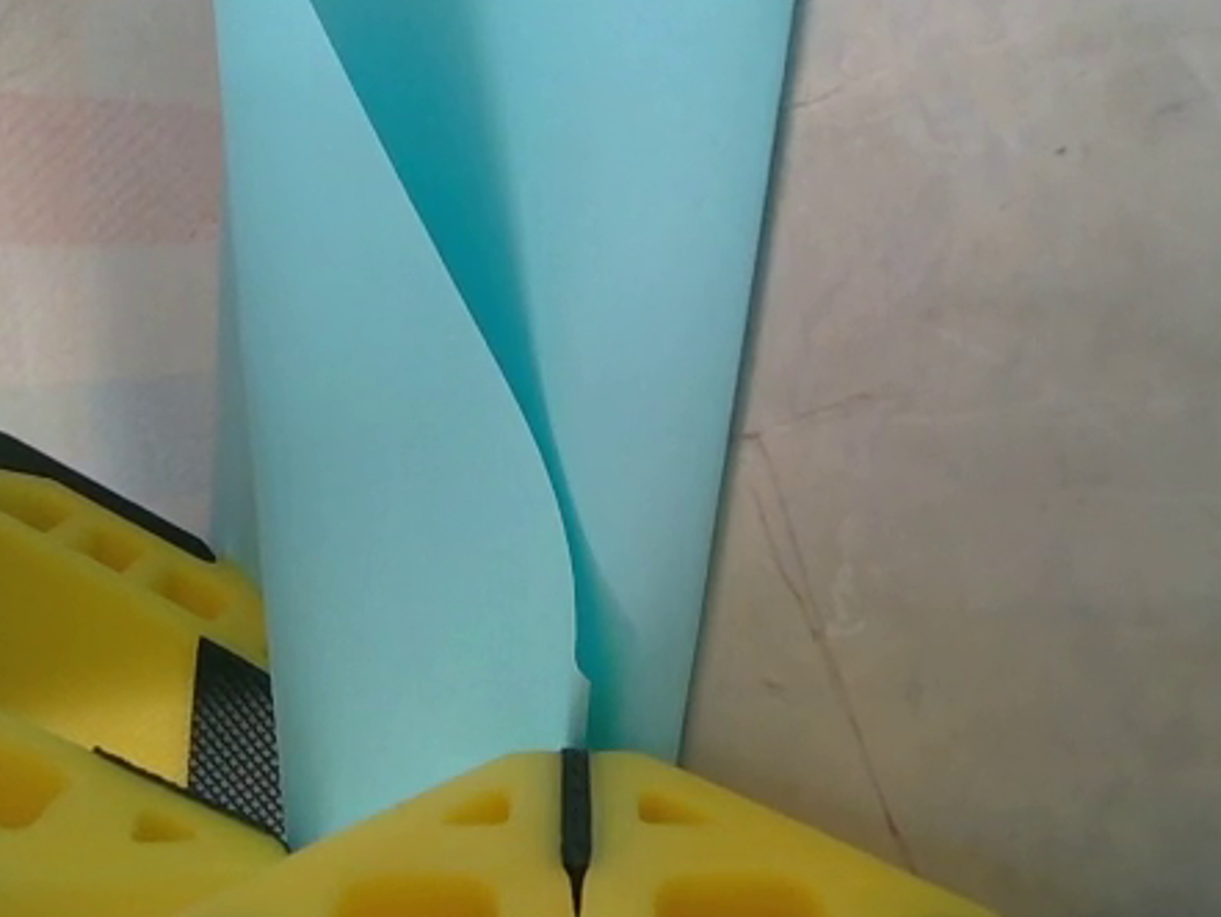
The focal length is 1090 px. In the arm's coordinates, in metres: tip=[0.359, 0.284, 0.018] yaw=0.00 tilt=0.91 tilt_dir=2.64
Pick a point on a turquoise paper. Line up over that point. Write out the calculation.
Turquoise paper: at (504, 56)
Spot straight below the gripper: (635, 791)
Offset right in the image ≈ -0.009 m
Offset up in the image ≈ 0.065 m
Image right, in the arm's axes = (cos(yaw), sin(yaw)) = (cos(0.00), sin(0.00)) = (1.000, 0.000)
Image up, in the arm's axes = (-sin(yaw), cos(yaw)) = (0.000, 1.000)
Move = offset right · image right + offset up · image up = -0.009 · (1.000, 0.000) + 0.065 · (0.000, 1.000) = (-0.009, 0.065) m
Goal = tip + move = (0.359, 0.284) + (-0.009, 0.065) = (0.350, 0.349) m
Length of the move = √((-0.009)² + 0.065²) = 0.066 m
Lined up before the move (within 0.02 m)? 0.066 ≥ 0.02, so no
